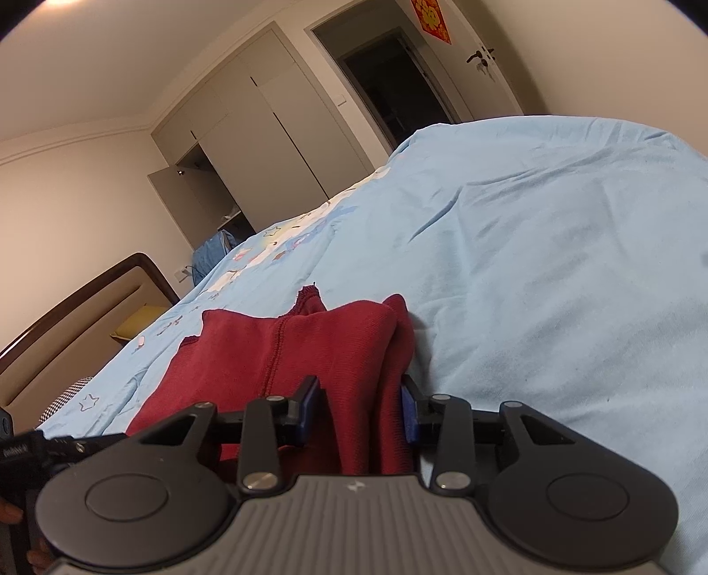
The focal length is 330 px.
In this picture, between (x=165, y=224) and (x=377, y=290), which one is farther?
(x=165, y=224)

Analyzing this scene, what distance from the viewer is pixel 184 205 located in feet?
9.700

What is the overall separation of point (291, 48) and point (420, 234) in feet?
9.958

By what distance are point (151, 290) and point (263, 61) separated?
89.26 inches

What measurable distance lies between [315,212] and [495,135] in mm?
1076

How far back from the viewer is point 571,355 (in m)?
0.097

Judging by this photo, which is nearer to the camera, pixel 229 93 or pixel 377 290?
pixel 377 290

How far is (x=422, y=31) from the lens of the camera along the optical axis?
1.935 metres

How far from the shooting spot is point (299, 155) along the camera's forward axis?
2.715m

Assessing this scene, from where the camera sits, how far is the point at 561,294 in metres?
0.122

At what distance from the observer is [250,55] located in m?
2.271

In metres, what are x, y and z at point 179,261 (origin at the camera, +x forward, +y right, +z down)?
(2.738, -1.701, -0.421)

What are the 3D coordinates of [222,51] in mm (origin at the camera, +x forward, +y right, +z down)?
(2247, -1333, -2479)

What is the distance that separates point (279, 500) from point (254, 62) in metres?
3.374

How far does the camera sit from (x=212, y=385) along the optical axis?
169mm

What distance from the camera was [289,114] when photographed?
2.540 meters

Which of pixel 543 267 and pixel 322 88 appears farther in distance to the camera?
pixel 322 88
